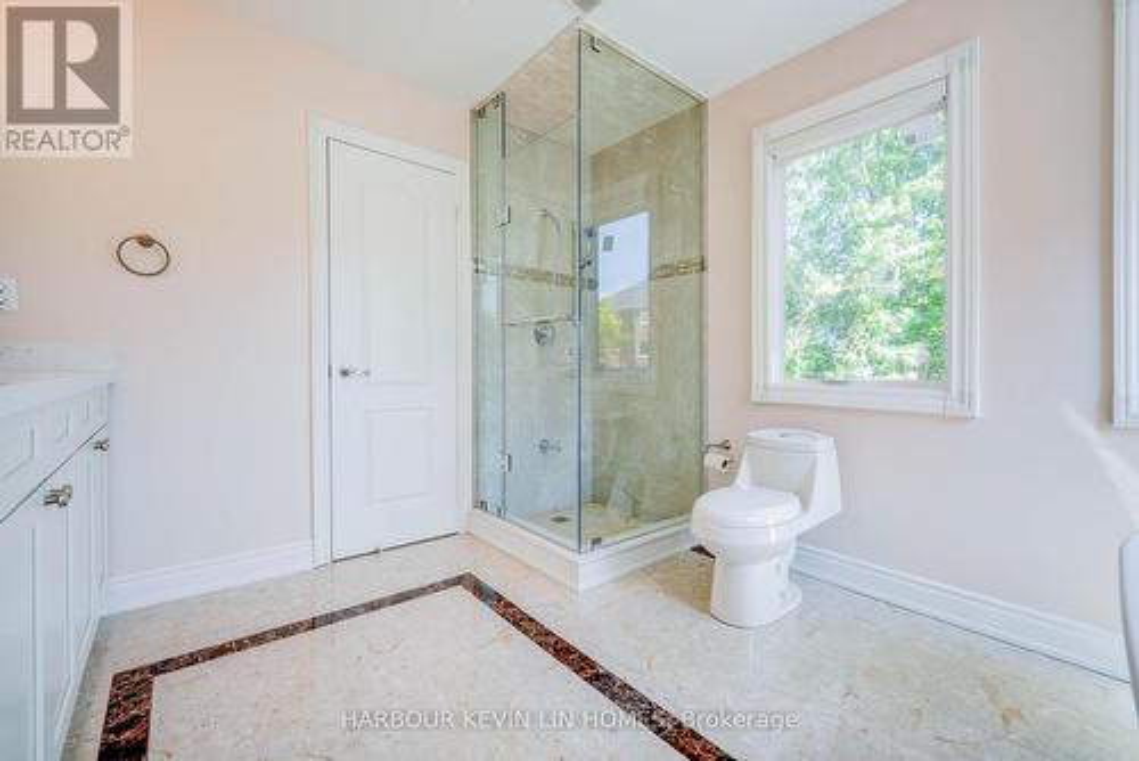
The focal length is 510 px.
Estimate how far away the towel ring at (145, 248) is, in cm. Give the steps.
Edges: (113, 255), (172, 255)
Actual size: about 22.3 cm
Apparent size = 172 - 113 = 59 px
Depth = focal length * actual size / apparent size = 510 * 22.3 / 59 = 192.8 cm
